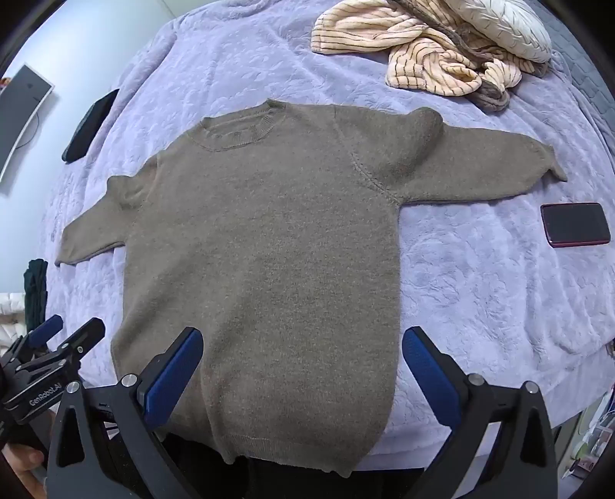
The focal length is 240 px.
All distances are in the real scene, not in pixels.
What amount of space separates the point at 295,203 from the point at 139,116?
53.0 cm

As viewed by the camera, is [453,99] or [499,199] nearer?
[499,199]

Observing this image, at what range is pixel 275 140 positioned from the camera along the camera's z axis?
1.013 ft

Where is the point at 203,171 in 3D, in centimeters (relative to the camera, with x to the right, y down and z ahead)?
(-15.1, -13.7, 31.8)

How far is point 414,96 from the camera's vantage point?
0.938 ft

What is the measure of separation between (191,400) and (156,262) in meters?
0.196

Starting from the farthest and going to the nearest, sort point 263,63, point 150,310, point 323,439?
point 263,63 > point 150,310 > point 323,439

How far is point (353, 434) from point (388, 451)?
53 mm

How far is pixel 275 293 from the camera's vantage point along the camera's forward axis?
0.818 feet

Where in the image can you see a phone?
(575, 223)

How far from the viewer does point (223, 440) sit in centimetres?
22.1

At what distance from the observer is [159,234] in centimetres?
30.6

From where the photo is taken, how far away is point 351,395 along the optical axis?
0.682 feet

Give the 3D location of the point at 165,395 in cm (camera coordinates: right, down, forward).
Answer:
(-5.3, 5.2, 6.9)

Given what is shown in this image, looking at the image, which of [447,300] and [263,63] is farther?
[263,63]

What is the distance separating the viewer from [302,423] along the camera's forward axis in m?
0.209

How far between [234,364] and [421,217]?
0.270 m

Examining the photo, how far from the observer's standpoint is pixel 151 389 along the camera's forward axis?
0.063m
